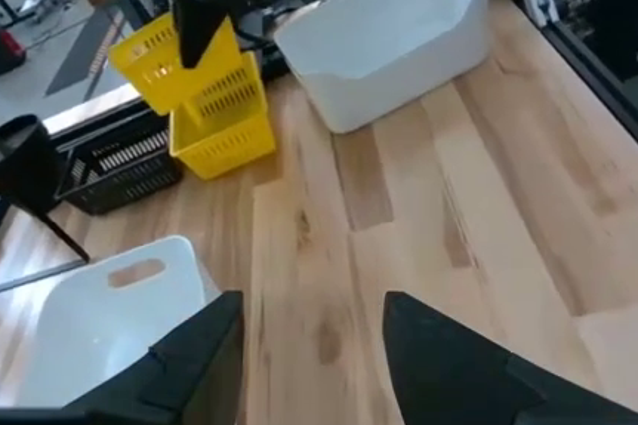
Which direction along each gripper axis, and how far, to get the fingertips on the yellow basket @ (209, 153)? Shift 86 mm to the left, 42 mm down and 426 mm forward.
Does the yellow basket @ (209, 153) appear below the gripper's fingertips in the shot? Nope.
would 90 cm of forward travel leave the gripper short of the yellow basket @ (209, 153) nope
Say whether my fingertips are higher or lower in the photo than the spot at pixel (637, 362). In the photo, the fingertips appear higher than the spot at pixel (637, 362).
